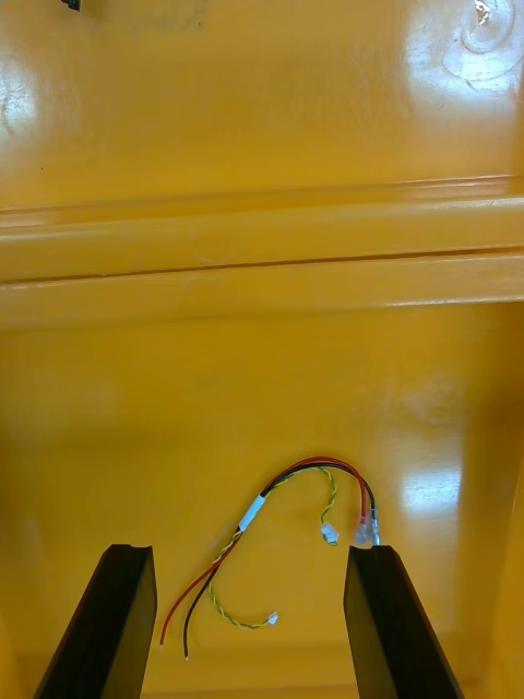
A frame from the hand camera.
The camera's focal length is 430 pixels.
- estimated 3D distance, the spot at [419, 343] to the spot at [62, 36]: 19 cm
- the spot at [62, 36] distance from lens: 16 cm
- more remote of the spot at [478, 391] and the spot at [234, 286]: the spot at [478, 391]
- depth reading for the spot at [318, 70]: 16 cm
- the spot at [364, 19] or the spot at [234, 585] farther away: the spot at [234, 585]
- lens-to-spot at [419, 343] distance: 20 cm
- distance the spot at [364, 19] to the spot at [478, 391]: 17 cm
